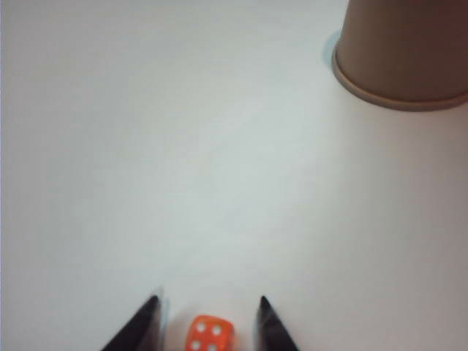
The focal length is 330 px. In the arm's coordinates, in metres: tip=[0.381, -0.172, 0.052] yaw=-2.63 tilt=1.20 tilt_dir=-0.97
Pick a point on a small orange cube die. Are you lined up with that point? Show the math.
Small orange cube die: at (210, 333)
Spot straight below the gripper: (209, 310)
Error right in the picture ≈ 0.000 m
Error up in the picture ≈ -0.006 m
Picture right, in the arm's axes = (cos(yaw), sin(yaw)) = (cos(-2.63), sin(-2.63)) = (-0.872, -0.490)
Picture up, in the arm's axes = (-sin(yaw), cos(yaw)) = (0.490, -0.872)
Move = error right · picture right + error up · picture up = 0.000 · (-0.872, -0.490) + (-0.006) · (0.490, -0.872) = (-0.003, 0.005) m
Goal = tip + move = (0.381, -0.172) + (-0.003, 0.005) = (0.378, -0.167) m
Length of the move = √((-0.003)² + 0.005²) = 0.006 m
Lined up (within 0.02 m)? 0.006 < 0.02, so yes
